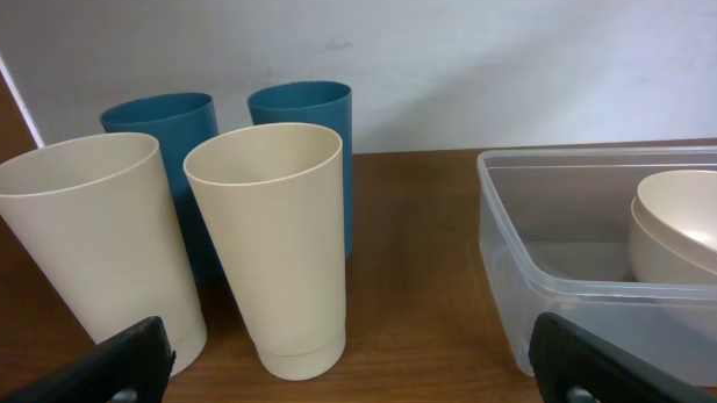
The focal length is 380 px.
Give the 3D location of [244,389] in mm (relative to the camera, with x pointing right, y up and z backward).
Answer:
(-82, -136, -269)

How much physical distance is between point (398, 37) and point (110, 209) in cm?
46.2

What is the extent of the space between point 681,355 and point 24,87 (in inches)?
33.71

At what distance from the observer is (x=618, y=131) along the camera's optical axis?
60.9cm

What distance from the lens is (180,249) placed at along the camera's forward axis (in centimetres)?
25.9

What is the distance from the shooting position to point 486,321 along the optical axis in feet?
1.024

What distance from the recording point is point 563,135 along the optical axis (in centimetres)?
61.4

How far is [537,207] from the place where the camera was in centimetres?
37.5

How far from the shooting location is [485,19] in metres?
0.531

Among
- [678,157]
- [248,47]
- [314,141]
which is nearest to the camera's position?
[314,141]

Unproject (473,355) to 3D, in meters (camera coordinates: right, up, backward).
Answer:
(0.086, -0.116, -0.283)

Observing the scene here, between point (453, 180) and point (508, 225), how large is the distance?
275 mm

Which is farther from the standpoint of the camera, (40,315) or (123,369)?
(40,315)

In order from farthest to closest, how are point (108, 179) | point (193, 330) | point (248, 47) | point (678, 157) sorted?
point (248, 47), point (678, 157), point (193, 330), point (108, 179)

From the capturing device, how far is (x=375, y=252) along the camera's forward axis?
0.399 metres

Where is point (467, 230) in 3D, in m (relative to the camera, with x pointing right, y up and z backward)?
(0.122, -0.032, -0.423)

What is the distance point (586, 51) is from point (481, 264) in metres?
0.394

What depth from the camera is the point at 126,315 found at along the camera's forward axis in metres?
0.236

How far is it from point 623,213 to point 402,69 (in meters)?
0.347

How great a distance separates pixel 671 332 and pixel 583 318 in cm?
5.2

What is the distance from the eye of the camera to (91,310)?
0.228m

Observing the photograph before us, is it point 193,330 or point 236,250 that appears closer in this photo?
point 236,250
